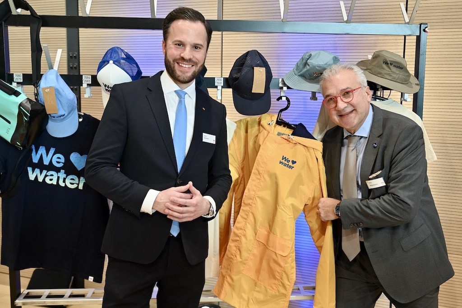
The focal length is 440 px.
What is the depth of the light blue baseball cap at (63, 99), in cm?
184.5
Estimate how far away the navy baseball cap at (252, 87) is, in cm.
190.5
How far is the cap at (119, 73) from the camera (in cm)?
186.7
